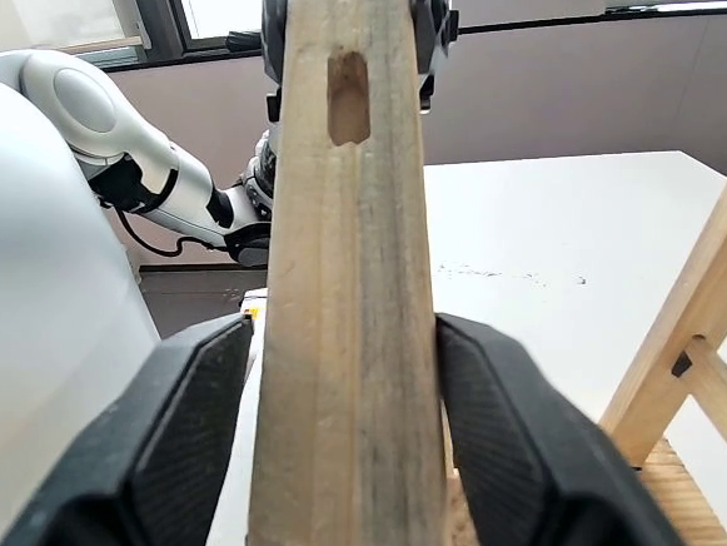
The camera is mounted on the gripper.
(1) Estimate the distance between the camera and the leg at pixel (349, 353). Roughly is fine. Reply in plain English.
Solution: The range from the camera to the leg at pixel (349, 353) is 84 mm.
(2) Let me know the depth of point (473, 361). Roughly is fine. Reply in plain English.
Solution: From the viewpoint of this photo, point (473, 361) is 74 mm away.
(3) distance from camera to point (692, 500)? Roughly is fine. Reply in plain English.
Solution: Point (692, 500) appears at a camera distance of 271 mm.
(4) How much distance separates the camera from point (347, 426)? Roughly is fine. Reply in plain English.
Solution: The scene depth at point (347, 426) is 78 mm.
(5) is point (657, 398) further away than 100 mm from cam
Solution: yep
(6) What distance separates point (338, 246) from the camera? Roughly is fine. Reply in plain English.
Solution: Judging by eye, point (338, 246) is 95 mm from the camera.
